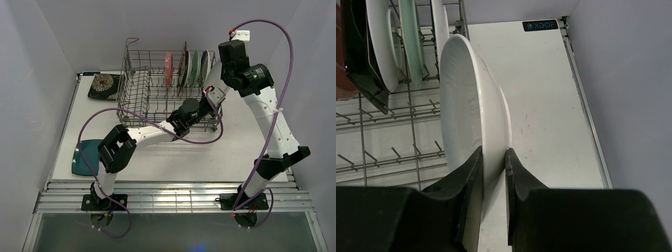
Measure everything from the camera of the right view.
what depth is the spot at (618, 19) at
47.0cm or so.

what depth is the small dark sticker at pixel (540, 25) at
62.1cm or so.

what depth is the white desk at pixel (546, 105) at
57.1cm or so.

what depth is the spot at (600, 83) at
56.3cm or so.

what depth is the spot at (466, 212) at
6.6cm or so.

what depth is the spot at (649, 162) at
46.0cm or so.

